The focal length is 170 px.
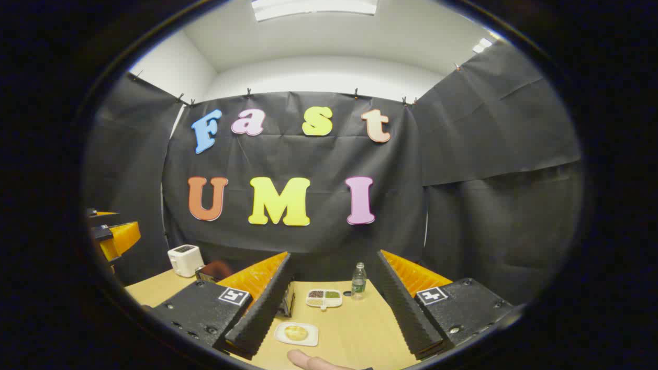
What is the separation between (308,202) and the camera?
0.919 meters

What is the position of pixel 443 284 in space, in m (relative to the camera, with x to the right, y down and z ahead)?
(0.074, 0.073, 0.070)

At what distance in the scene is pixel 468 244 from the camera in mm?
528

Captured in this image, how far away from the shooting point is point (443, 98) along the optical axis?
718 millimetres

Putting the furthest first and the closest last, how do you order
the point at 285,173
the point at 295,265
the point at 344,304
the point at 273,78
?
the point at 273,78
the point at 285,173
the point at 295,265
the point at 344,304

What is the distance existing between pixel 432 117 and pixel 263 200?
1206mm

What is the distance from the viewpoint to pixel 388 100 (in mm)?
1130

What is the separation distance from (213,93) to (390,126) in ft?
5.069

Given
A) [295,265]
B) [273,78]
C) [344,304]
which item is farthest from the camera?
[273,78]

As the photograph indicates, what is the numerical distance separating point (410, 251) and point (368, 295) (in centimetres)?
44.3

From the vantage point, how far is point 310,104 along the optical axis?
105.5 cm

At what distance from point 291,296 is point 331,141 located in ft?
3.236

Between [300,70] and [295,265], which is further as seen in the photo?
[300,70]

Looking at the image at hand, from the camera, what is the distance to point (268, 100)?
3.395 feet

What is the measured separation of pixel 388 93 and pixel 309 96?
2.169 feet

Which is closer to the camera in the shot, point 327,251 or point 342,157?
point 327,251

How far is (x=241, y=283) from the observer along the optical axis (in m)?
0.083

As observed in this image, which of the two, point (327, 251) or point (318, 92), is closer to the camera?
point (327, 251)

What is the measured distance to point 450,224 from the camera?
684mm

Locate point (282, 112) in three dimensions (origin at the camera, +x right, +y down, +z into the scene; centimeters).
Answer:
(-31.6, -56.3, 102.3)

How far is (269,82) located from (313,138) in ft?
2.519

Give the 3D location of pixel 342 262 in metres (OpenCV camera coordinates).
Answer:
(0.073, 0.500, 0.854)

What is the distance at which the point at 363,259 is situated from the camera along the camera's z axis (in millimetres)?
868
